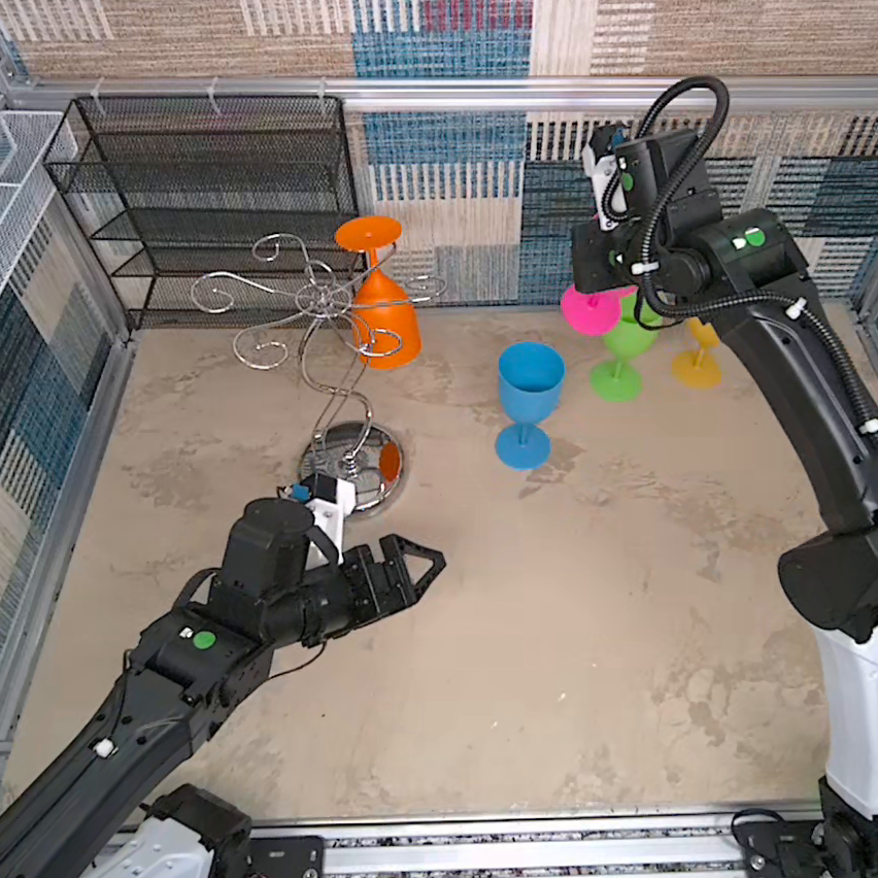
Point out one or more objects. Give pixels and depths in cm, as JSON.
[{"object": "orange plastic wine glass", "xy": [386, 328], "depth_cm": 93.6}, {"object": "chrome wire wine glass rack", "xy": [327, 307], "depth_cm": 79.7}, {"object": "black wire shelf rack", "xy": [195, 210], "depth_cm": 112.2}]
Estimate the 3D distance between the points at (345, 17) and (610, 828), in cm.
92.8
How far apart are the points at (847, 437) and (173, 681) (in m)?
0.492
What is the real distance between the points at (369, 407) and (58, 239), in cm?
52.2
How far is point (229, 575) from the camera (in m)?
0.603
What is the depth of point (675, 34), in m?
0.944
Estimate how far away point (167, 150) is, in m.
1.042
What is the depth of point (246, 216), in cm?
113.4
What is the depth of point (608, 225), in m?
0.729
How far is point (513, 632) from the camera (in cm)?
90.6
